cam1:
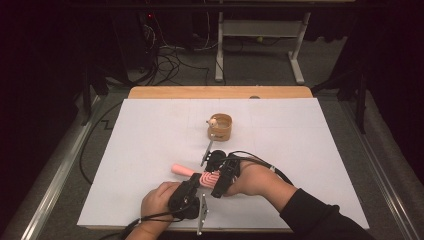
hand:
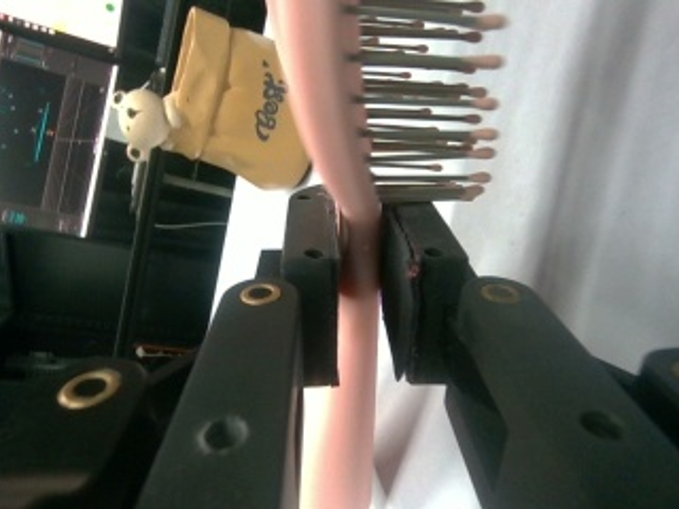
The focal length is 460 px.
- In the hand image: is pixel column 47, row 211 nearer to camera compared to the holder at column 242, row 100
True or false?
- False
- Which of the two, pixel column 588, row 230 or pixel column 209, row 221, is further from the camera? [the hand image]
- Pixel column 209, row 221
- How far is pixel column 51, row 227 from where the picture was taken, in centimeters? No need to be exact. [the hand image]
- 147 centimetres
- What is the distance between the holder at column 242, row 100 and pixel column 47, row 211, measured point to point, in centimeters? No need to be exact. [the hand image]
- 152 centimetres
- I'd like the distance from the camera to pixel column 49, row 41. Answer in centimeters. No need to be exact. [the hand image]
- 142 centimetres
